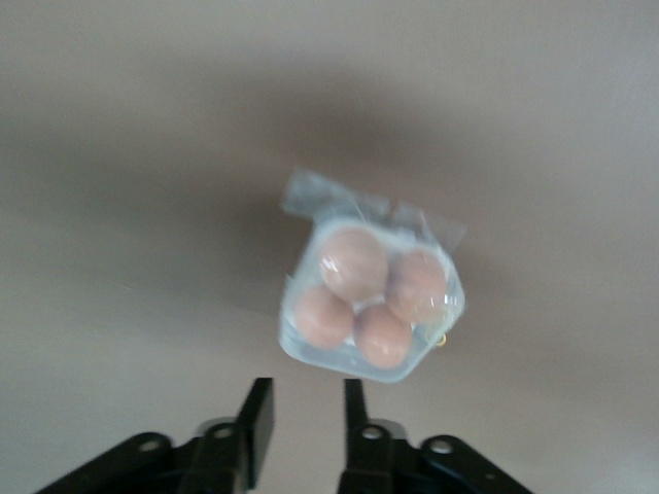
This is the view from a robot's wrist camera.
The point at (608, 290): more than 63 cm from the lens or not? No
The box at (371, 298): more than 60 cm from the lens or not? No
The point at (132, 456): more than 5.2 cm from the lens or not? Yes
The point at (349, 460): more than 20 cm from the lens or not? No
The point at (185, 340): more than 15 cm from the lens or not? Yes
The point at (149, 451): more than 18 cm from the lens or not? No
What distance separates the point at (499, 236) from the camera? The camera is 29.8 cm from the point at (499, 236).
